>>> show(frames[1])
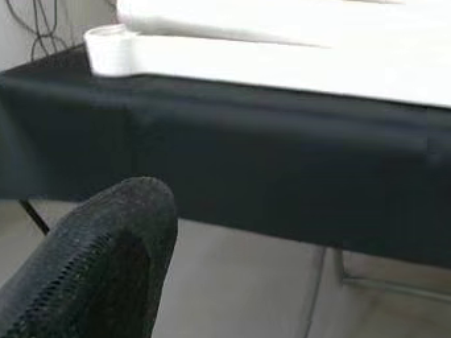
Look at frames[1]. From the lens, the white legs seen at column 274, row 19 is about 38 centimeters away.
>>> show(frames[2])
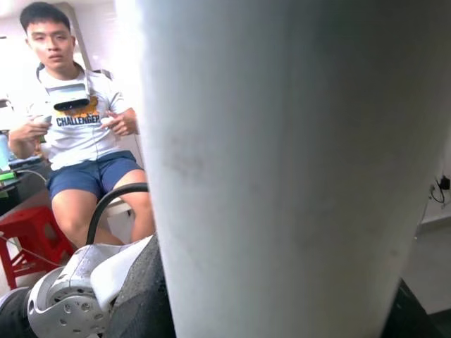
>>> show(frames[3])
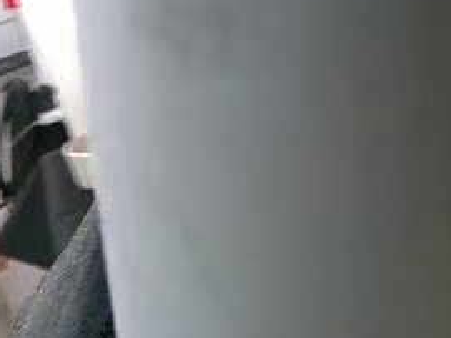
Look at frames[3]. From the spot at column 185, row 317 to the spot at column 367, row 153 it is 2 centimeters.
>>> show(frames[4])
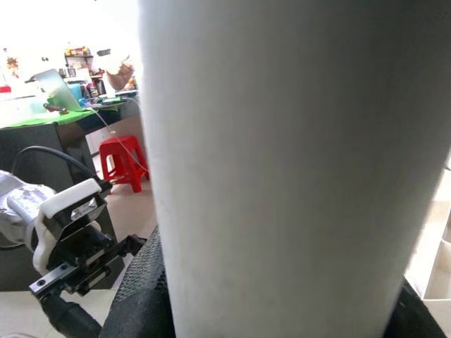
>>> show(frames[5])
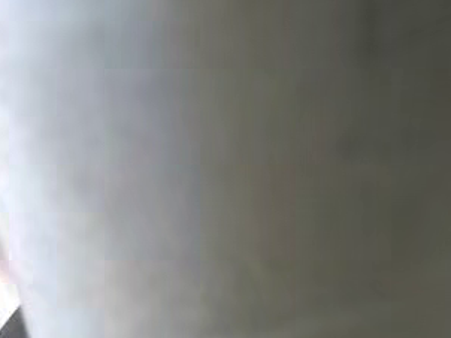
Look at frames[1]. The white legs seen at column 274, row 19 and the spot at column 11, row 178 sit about 26 centimeters from each other.
